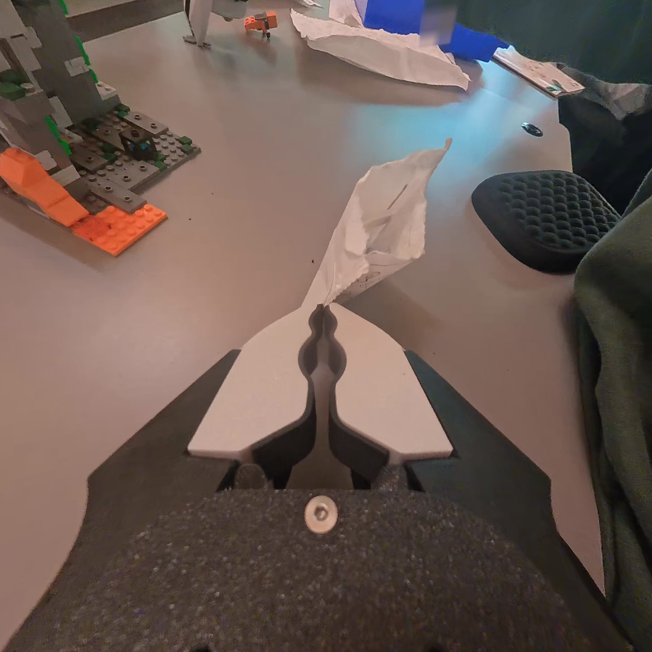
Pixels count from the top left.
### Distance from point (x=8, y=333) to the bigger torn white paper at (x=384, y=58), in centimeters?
Around 50.3 centimeters, point to point.

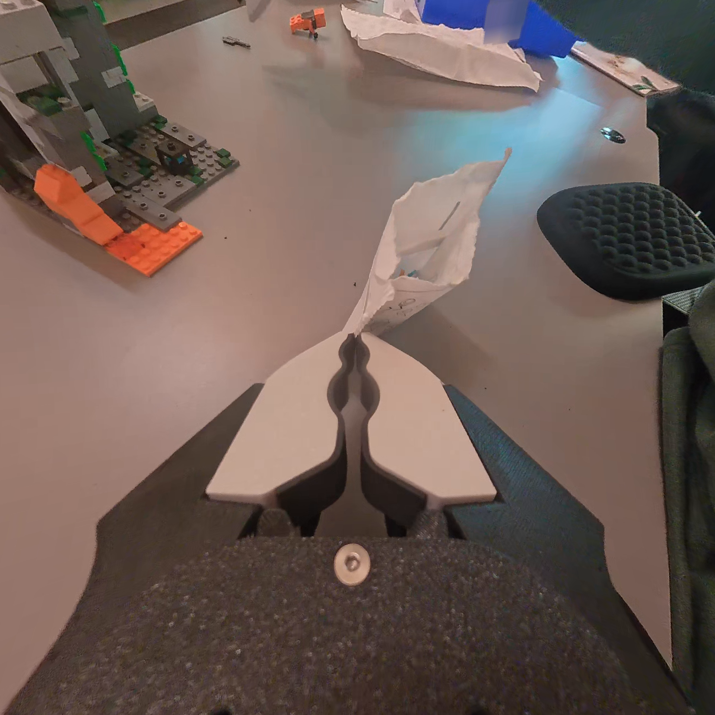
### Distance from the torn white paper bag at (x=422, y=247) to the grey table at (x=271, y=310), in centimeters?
Around 10.7 centimeters, point to point.

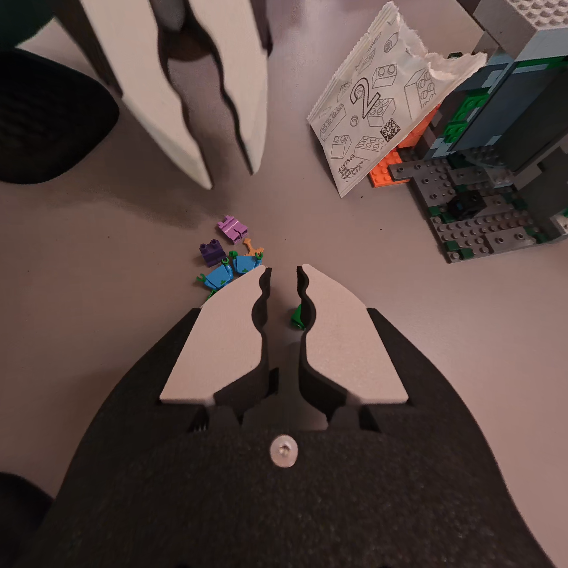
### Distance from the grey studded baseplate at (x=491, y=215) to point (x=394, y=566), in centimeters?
Around 23.8 centimeters, point to point.

